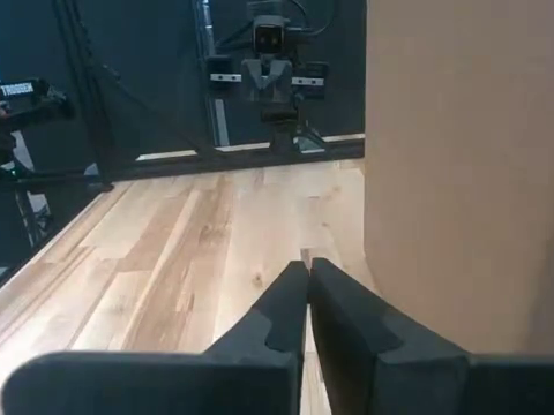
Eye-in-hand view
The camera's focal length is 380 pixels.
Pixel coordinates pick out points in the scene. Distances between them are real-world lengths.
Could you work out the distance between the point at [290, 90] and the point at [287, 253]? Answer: 248 mm
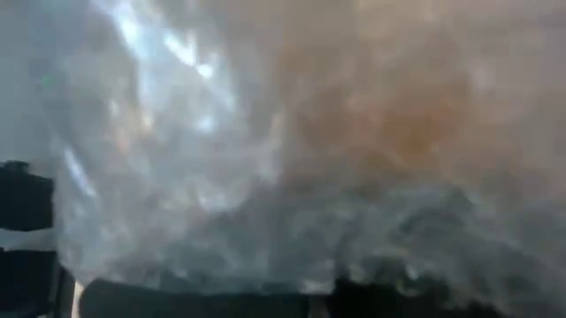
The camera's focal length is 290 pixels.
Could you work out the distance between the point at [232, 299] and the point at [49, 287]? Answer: 215 mm
